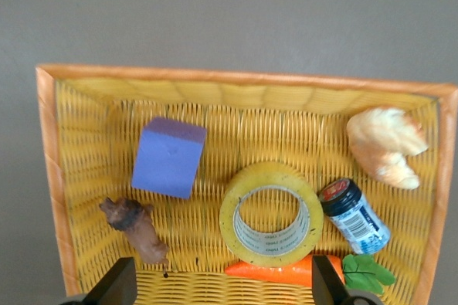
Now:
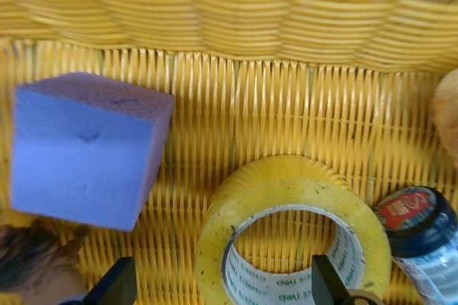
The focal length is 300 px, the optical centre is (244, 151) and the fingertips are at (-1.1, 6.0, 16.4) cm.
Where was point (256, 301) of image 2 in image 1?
[252, 243]
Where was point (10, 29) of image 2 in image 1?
[122, 95]
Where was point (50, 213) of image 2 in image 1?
[149, 189]
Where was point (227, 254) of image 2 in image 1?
[236, 213]
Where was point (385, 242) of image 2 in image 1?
[320, 205]
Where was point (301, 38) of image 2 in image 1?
[274, 100]
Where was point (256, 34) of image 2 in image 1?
[250, 98]
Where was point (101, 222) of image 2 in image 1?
[173, 193]
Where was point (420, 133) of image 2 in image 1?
[345, 148]
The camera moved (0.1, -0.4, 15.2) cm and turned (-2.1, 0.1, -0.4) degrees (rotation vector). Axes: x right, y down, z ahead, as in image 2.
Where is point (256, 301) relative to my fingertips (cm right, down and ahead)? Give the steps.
In image 1: (252, 243)
Lens distortion: small
Corrected for the turn = (252, 243) rotated by (2.1, -0.1, 0.4) degrees = (251, 231)
Shift in y = 231 − 301 = -70 px
Pixels from centre = 231 − 151 = 80 px
Depth = (focal length × move down − pixels from centre × move ahead) / shift = (300 × (-0.4) − 80 × 15.2) / (-70) = (-120 − 1216) / (-70) = -1336 / (-70) = 19.1 cm
Right of the camera = (x − centre x) × depth / focal length = (256 − 244) × 19.1 / 300 = 0.8 cm
Down from the camera = (y − centre y) × depth / focal length = (301 − 151) × 19.1 / 300 = 9.6 cm
From the fingertips = (right, down, depth) − fingertips = (0.8, 9.6, 19.1) − (-1.1, 6.0, 16.4) = (1.9, 3.6, 2.7) cm
Would the fingertips close on that exact spot? no
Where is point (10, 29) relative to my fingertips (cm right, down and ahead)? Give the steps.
In image 1: (122, 95)
Lens distortion: small
Corrected for the turn = (122, 95) rotated by (2.1, -0.1, 0.4) degrees = (121, 83)
Shift in x = 121 − 10 = 111 px
Pixels from centre = 121 − 244 = -123 px
Depth = (focal length × move right − pixels from centre × move ahead) / shift = (300 × 0.1 − (-123) × 15.2) / 111 = (30 − (-1869.6)) / 111 = 1899.6 / 111 = 17.1 cm
Right of the camera ≈ -13.5 cm
Down from the camera ≈ -7.0 cm
From the fingertips = (right, down, depth) − fingertips = (-13.5, -7.0, 17.1) − (-1.1, 6.0, 16.4) = (-12.4, -13.0, 0.7) cm
Would the fingertips close on that exact spot? no
